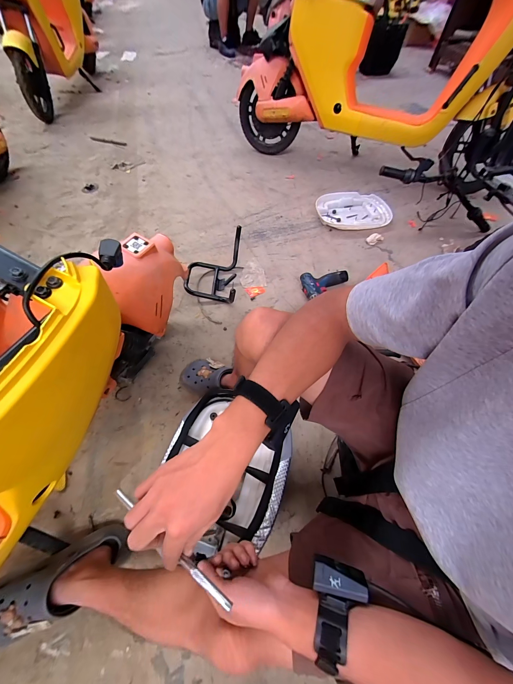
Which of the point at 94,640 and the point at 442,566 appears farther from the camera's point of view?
the point at 94,640

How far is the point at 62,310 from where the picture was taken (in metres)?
0.27

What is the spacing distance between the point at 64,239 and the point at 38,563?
1185 millimetres

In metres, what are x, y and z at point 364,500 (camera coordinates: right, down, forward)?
(0.180, 0.264, 0.420)

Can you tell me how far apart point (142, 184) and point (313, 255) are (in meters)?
0.99

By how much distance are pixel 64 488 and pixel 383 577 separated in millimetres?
723

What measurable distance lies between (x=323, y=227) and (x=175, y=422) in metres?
1.04

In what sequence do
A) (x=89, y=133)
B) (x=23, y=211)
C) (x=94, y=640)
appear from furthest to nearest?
(x=89, y=133) → (x=23, y=211) → (x=94, y=640)

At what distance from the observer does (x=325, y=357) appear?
0.30 m

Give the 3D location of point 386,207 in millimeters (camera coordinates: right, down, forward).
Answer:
(633, -654, 1227)

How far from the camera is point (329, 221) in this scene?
1.18 meters

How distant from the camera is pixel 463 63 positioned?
40.34 inches

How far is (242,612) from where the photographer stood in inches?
11.92

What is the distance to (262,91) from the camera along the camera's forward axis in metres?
1.32

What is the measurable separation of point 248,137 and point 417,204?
104.7 cm

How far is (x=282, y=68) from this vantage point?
4.036 ft

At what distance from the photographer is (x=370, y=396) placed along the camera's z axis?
1.196 feet

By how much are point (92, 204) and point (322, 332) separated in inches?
57.62

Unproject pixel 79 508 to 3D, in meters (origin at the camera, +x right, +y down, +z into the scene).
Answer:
(-0.433, 0.408, 0.617)

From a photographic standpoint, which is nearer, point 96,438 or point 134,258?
point 134,258

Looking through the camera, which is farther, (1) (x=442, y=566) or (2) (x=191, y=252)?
(2) (x=191, y=252)

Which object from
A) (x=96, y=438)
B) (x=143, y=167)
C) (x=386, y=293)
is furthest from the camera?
(x=143, y=167)

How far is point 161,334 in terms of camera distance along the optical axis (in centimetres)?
64.9
